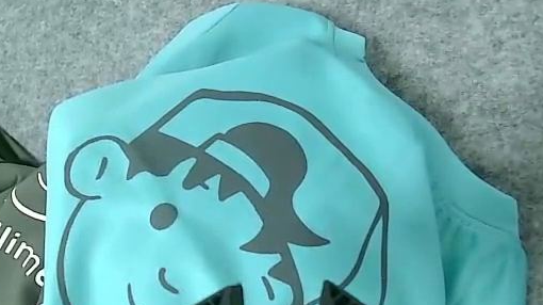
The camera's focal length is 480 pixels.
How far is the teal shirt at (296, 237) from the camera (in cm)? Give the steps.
Real size ≈ 20.0 cm
Opposite edges: (46, 237), (517, 237)
Size in pixels = 517 - 46 = 471 px
Depth = focal length · real size / size in pixels = 480 · 20.0 / 471 = 20.4 cm
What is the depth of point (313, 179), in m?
0.190
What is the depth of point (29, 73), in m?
0.351
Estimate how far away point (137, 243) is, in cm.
17.6
